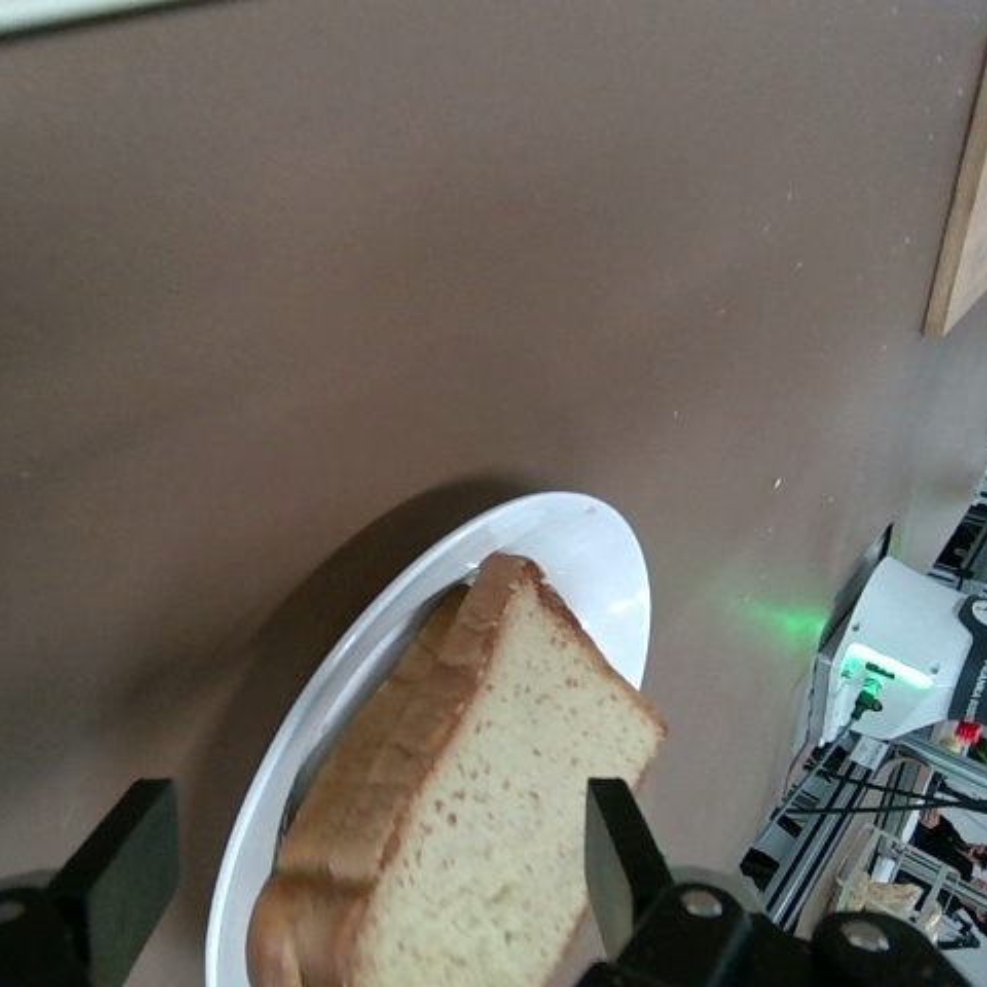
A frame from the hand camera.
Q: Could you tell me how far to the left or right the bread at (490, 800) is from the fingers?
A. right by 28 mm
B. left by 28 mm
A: A
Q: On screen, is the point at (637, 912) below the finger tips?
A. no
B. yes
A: B
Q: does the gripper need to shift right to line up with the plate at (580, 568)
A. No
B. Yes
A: B
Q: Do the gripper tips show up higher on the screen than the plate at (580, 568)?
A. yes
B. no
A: B
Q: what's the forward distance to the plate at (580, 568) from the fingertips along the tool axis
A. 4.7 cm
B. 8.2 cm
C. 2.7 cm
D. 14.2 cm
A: D
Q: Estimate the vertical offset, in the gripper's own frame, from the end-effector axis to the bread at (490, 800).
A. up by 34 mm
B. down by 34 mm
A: B
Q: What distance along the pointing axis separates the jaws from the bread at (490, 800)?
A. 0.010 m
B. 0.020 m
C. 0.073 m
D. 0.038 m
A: C
